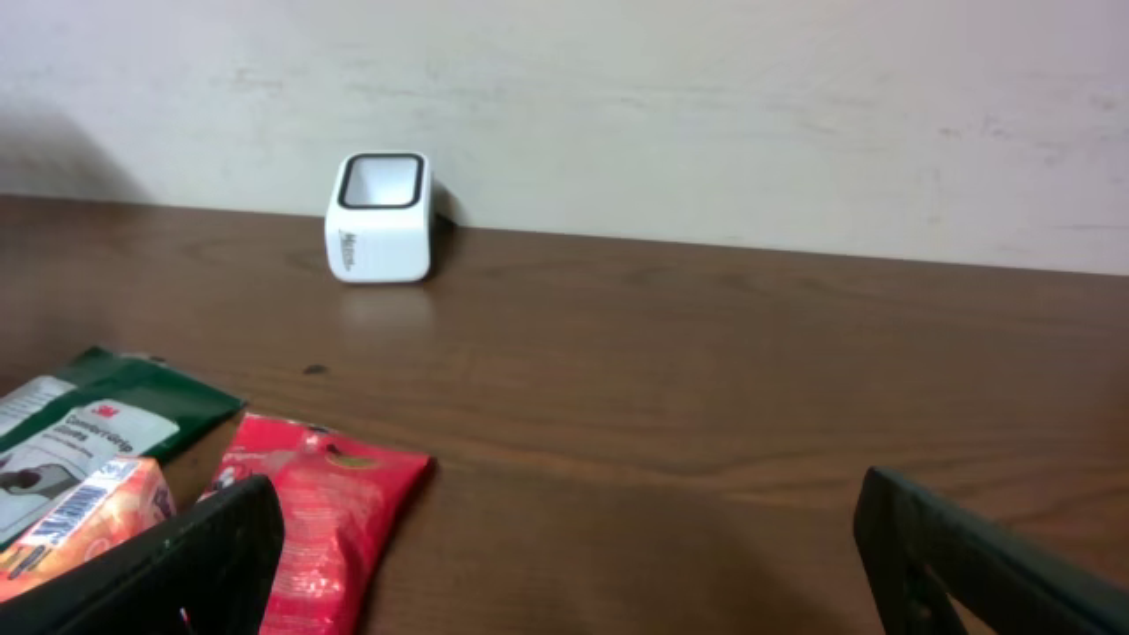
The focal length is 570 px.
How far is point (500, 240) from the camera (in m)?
0.59
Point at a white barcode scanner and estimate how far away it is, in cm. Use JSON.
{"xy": [378, 217], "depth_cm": 47.8}
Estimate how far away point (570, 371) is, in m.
0.40
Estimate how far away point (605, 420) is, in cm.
35.8
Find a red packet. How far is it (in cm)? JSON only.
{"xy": [343, 478], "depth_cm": 27.1}
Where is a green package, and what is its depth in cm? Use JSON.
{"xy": [115, 406], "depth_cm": 33.8}
